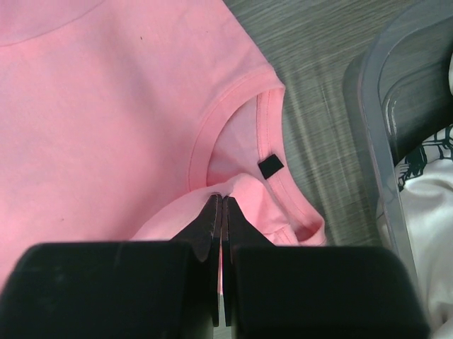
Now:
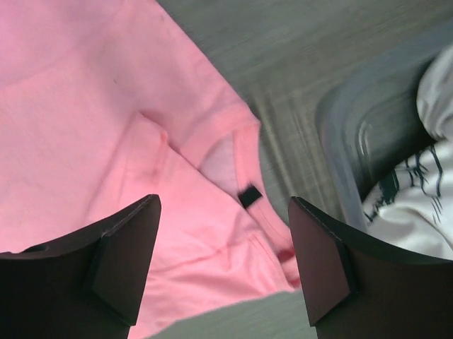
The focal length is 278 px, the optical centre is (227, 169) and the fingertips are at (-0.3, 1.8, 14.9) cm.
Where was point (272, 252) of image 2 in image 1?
[292, 234]
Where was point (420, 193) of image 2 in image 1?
[451, 165]
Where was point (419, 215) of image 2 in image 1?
[449, 187]
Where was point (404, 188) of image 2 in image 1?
[433, 160]
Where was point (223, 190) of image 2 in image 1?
[243, 158]
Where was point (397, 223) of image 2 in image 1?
[425, 195]
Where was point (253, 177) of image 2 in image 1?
[275, 146]
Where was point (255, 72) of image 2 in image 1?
[282, 35]
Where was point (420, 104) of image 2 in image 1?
[452, 75]
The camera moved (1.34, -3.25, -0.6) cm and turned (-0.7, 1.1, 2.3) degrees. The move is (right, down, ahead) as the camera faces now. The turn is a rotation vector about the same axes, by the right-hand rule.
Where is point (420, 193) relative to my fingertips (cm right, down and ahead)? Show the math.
Match in image 1: (451, 165)
Lens distortion: small
With the camera's turn undone = (451, 165) rotated by (0.7, -1.1, -2.3) degrees = (442, 153)
Disparity in y = 153 - 193 = -40 px
Pixels from centre = 153 - 169 = -16 px
Depth = (focal length × move down - pixels from centre × move ahead) / disparity = (278 × (-3.25) - (-16) × (-0.6)) / (-40) = (-903.5 - 9.6) / (-40) = -913.1 / (-40) = 22.8 cm
Right of the camera ≈ 16.0 cm
Down from the camera ≈ 2.1 cm
From the fingertips = (right, down, depth) - fingertips = (16.0, 2.1, 22.8) - (-0.3, 1.8, 14.9) = (16.3, 0.3, 7.9) cm
Would the fingertips close on that exact spot? no
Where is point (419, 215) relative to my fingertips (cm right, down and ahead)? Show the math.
Match in image 1: (449, 187)
Lens distortion: small
With the camera's turn undone = (449, 187) rotated by (0.7, -1.1, -2.3) degrees = (441, 175)
Disparity in y = 175 - 215 = -40 px
Pixels from centre = 175 - 169 = 6 px
Depth = (focal length × move down - pixels from centre × move ahead) / disparity = (278 × (-3.25) - 6 × (-0.6)) / (-40) = (-903.5 - (-3.6)) / (-40) = -899.9 / (-40) = 22.5 cm
Right of the camera ≈ 15.7 cm
Down from the camera ≈ 3.8 cm
From the fingertips = (right, down, depth) - fingertips = (15.7, 3.8, 22.5) - (-0.3, 1.8, 14.9) = (16.0, 2.0, 7.6) cm
Would the fingertips close on that exact spot? no
